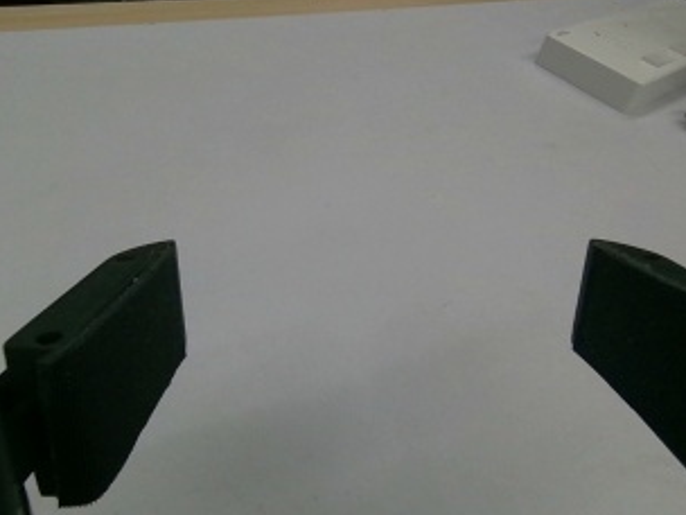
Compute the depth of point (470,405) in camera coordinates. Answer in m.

0.183m or so.

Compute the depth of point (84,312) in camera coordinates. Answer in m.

0.074m or so.

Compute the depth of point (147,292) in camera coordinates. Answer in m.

0.085m or so.

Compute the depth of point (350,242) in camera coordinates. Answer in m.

0.234m or so.

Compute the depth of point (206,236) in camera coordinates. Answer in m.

0.226m or so.

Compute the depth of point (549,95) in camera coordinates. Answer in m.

0.361m or so.

